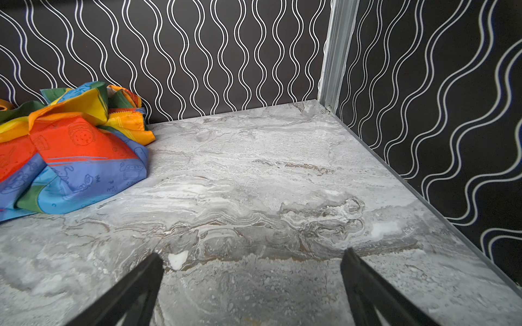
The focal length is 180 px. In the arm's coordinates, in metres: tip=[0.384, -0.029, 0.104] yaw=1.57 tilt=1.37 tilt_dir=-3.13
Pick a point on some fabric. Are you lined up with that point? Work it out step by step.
Fabric: at (75, 154)
Going straight down, the gripper lands at: (257, 318)
Error right in the picture ≈ -0.225 m
Error up in the picture ≈ 0.147 m
Picture right, in the arm's axes = (cos(yaw), sin(yaw)) = (cos(1.57), sin(1.57)) = (0.001, 1.000)
Picture up, in the arm's axes = (-sin(yaw), cos(yaw)) = (-1.000, 0.001)
Move = error right × picture right + error up × picture up = -0.225 × (0.001, 1.000) + 0.147 × (-1.000, 0.001) = (-0.147, -0.225) m
Goal = tip + move = (0.384, -0.029) + (-0.147, -0.225) = (0.237, -0.254) m
Length of the move = √((-0.147)² + (-0.225)²) = 0.269 m
Lined up (within 0.02 m)? 0.269 ≥ 0.02, so no
